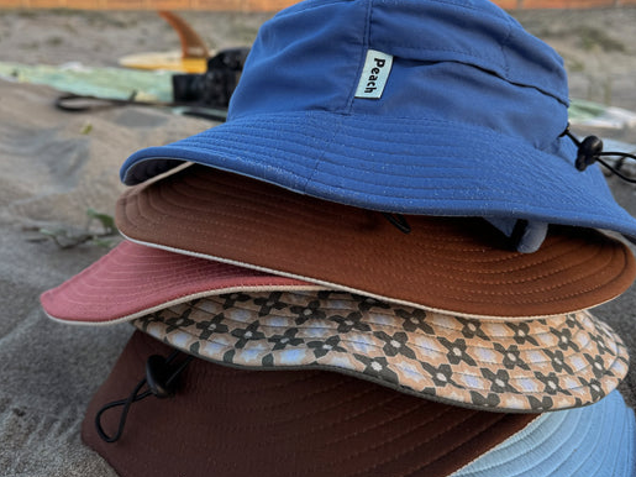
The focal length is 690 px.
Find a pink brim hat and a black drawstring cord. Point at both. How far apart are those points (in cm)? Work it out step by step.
Pink brim hat: at (152, 283), depth ~ 39.2 cm
Black drawstring cord: at (156, 387), depth ~ 39.1 cm
Gap across the image ~ 5.9 cm
Depth gap = 39.2 - 39.1 = 0.1 cm
Total distance = sqrt(gap across the image**2 + depth gap**2) = sqrt(5.9**2 + 0.1**2) = 5.9 cm
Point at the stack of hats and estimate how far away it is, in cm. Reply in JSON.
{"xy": [373, 310], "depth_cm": 35.3}
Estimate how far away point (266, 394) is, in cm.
38.0
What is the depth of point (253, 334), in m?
0.355
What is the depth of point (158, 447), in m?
0.395
